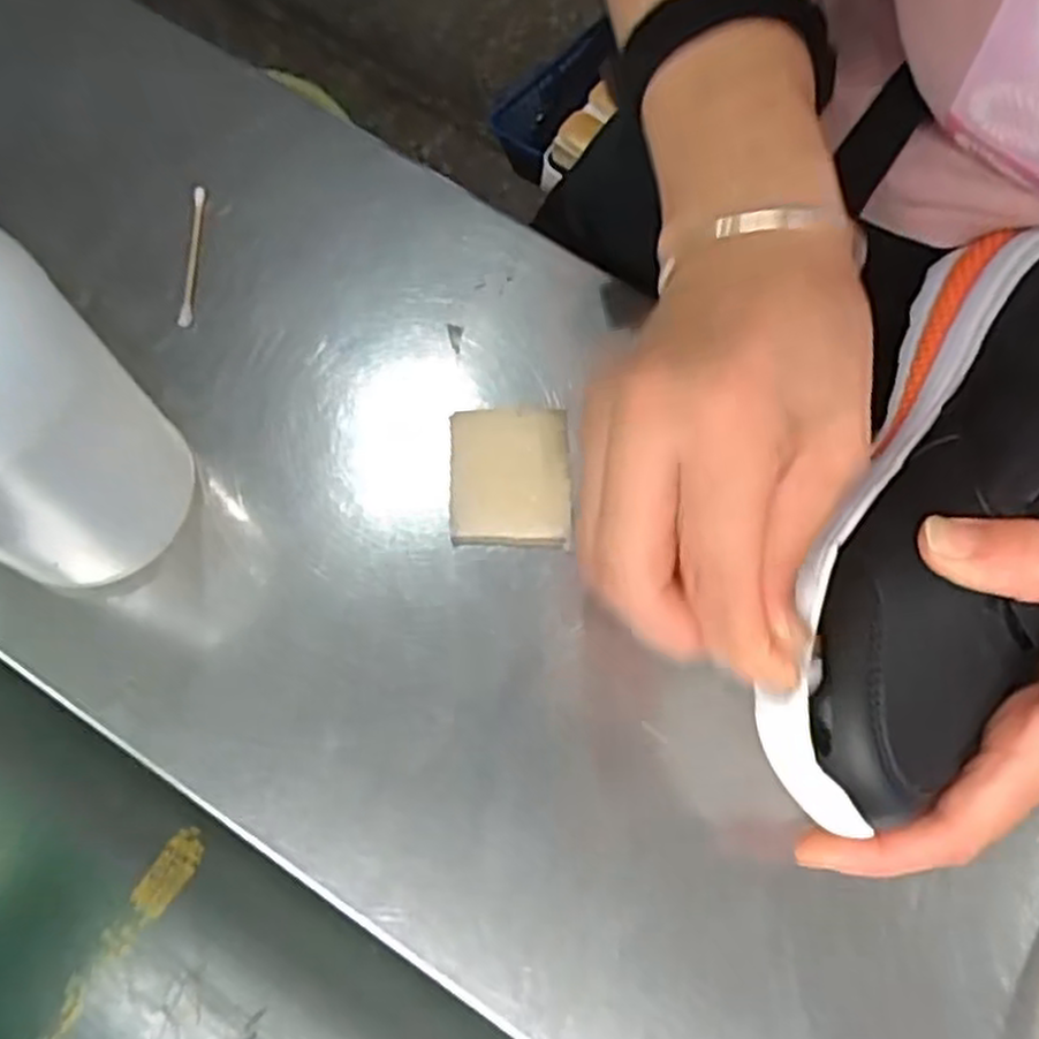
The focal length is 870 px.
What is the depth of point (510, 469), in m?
0.337
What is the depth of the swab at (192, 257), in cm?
36.9
